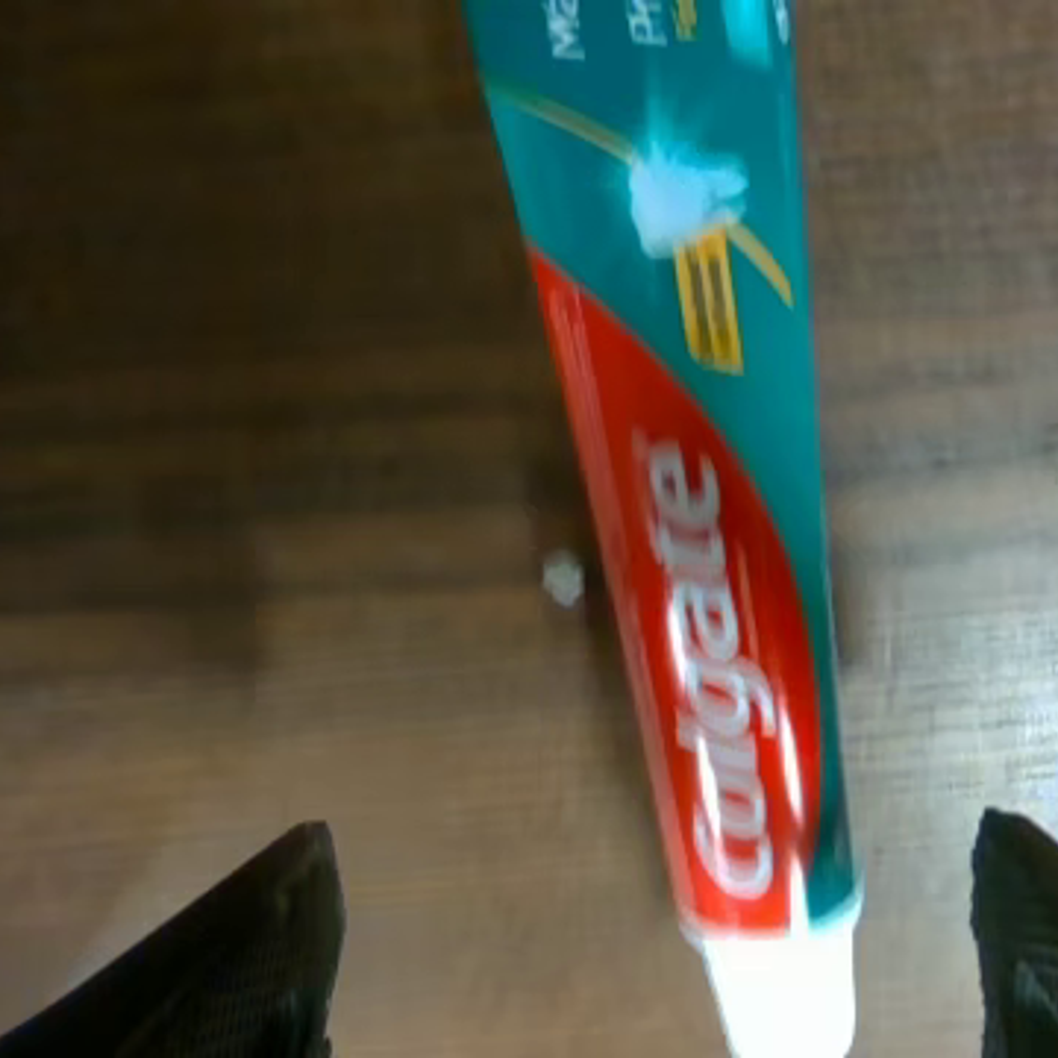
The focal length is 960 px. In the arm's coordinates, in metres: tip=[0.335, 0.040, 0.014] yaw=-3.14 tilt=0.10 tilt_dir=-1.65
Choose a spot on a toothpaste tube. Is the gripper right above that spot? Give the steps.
Toothpaste tube: at (642, 86)
Going straight down, the gripper lands at: (621, 746)
Gap right in the image ≈ 0.001 m
Gap up in the image ≈ 0.072 m
Image right, in the arm's axes = (cos(yaw), sin(yaw)) = (cos(-3.14), sin(-3.14)) = (-1.000, -0.002)
Image up, in the arm's axes = (-sin(yaw), cos(yaw)) = (0.002, -1.000)
Move = gap right × image right + gap up × image up = 0.001 × (-1.000, -0.002) + 0.072 × (0.002, -1.000) = (-0.001, -0.072) m
Target = tip + move = (0.335, 0.040) + (-0.001, -0.072) = (0.334, -0.032) m
Distance to move = √((-0.001)² + (-0.072)²) = 0.072 m
Lined up (within 0.02 m)? 0.072 ≥ 0.02, so no
